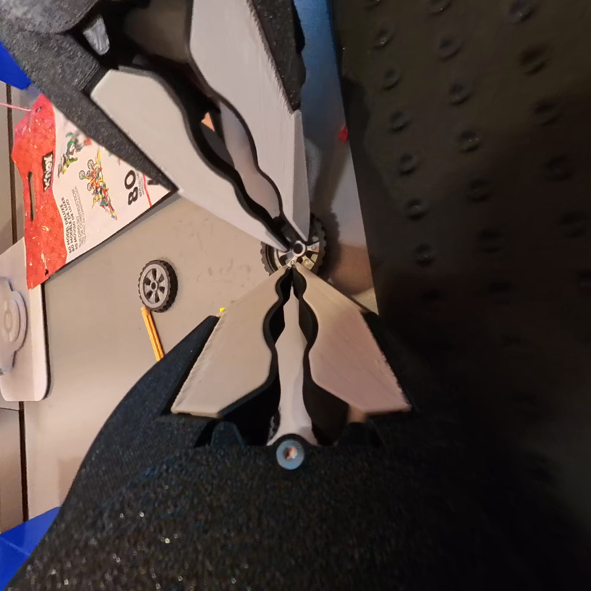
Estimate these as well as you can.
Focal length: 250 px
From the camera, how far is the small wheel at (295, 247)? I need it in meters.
I'd say 0.149 m.

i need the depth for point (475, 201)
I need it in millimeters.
102 mm.

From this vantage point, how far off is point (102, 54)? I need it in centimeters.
About 8.3 cm from the camera.

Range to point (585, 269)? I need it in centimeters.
About 8.7 cm from the camera.

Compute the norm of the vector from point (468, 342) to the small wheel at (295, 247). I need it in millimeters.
It's about 98 mm.

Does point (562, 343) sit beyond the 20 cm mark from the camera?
no

